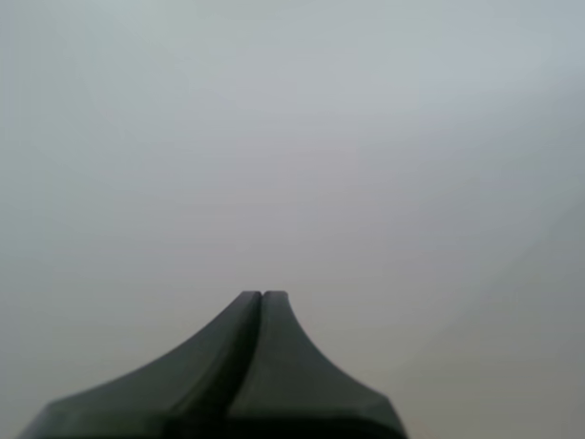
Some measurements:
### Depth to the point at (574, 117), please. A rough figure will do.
Around 19 in.

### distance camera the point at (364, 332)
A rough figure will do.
The camera is 19 in from the point at (364, 332).

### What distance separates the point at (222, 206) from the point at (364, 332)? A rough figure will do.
About 10 in apart.

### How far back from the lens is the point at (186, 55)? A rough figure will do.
The depth is 19 in.

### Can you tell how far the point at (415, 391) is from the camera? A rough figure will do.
About 19 in.

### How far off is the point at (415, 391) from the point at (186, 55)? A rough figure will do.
They're about 21 in apart.

